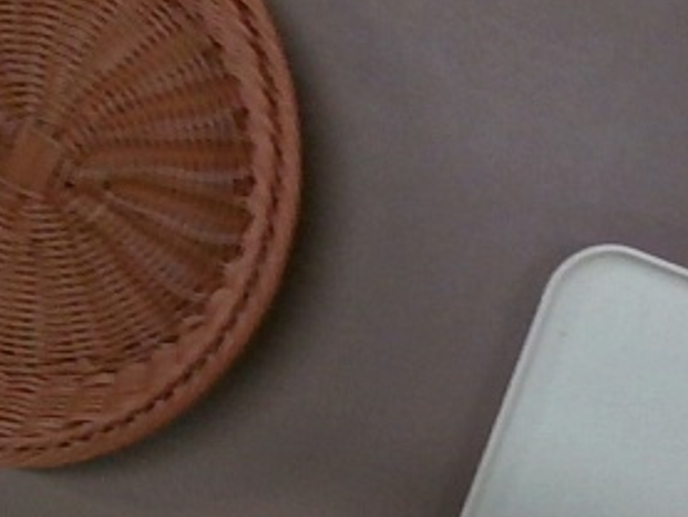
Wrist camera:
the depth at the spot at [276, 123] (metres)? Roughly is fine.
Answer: approx. 0.46 metres
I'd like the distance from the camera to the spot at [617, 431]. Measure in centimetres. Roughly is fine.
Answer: approx. 47 centimetres
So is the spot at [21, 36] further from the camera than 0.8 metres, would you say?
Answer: no
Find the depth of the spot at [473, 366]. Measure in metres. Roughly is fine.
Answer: approx. 0.49 metres
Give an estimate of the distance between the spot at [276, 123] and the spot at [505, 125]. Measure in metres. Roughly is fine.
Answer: approx. 0.11 metres
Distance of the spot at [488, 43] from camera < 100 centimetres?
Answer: yes
